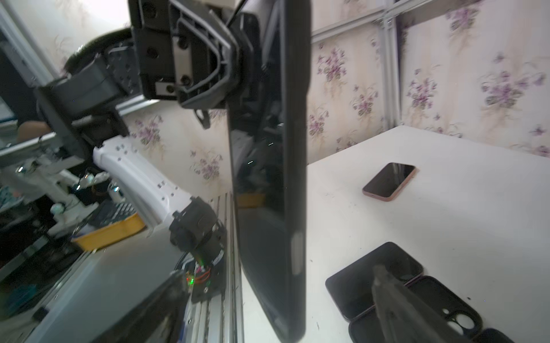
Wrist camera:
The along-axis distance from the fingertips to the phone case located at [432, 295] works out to 10.8 cm.
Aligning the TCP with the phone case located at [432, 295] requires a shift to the right.
